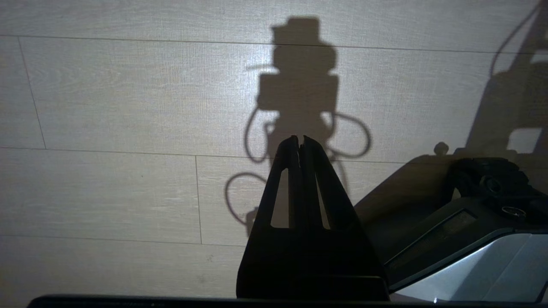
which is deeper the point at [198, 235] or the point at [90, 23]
point at [198, 235]
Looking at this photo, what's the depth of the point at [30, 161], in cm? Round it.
53
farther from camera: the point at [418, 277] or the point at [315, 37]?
point at [315, 37]
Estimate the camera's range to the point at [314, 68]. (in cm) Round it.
46
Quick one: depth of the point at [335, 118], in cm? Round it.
49
